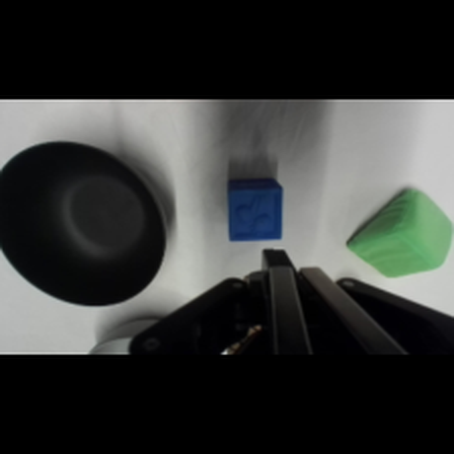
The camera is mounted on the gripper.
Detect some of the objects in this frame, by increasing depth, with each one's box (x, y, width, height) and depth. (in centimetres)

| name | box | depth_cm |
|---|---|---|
| blue block | [229, 178, 55, 63] | 24.8 |
| green block | [349, 191, 105, 87] | 26.1 |
| black bowl | [0, 142, 166, 164] | 30.8 |

